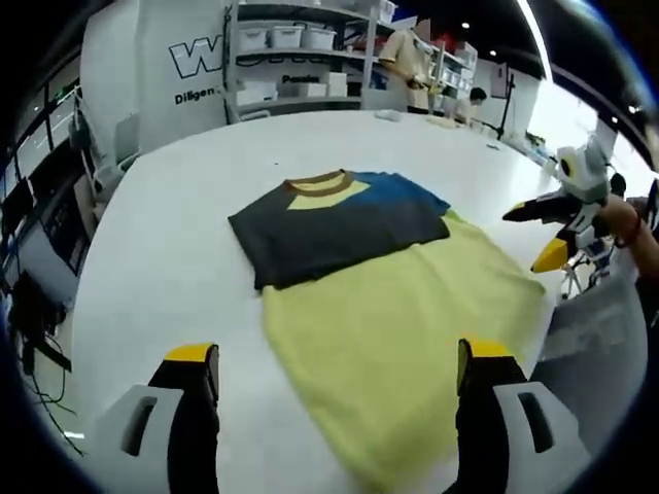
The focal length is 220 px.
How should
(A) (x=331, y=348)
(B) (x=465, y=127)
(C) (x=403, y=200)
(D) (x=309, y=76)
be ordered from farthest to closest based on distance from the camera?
1. (D) (x=309, y=76)
2. (B) (x=465, y=127)
3. (C) (x=403, y=200)
4. (A) (x=331, y=348)

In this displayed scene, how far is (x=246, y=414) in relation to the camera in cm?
13.3

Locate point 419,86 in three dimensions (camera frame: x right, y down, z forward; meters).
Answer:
(0.618, -1.156, 1.176)

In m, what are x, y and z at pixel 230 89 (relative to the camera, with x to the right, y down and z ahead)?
(-0.890, -1.352, 1.348)

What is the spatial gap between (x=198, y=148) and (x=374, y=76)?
10.128 ft

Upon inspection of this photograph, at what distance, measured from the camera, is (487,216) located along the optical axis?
1.205 ft

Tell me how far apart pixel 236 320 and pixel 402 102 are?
5.454 ft

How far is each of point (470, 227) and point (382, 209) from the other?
0.533ft

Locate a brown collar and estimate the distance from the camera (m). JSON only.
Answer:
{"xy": [320, 183], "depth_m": 0.385}

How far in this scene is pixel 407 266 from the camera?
10.22 inches

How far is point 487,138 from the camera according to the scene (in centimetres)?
120.7

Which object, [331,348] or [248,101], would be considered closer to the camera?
[331,348]

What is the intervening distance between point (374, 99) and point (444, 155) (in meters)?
0.859

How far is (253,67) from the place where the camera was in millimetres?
1703

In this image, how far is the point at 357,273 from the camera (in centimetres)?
24.8

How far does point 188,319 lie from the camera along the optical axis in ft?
0.619

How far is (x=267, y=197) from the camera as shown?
34.9 cm

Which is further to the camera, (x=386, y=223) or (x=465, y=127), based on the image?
(x=465, y=127)

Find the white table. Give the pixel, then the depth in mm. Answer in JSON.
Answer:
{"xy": [155, 258], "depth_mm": 241}
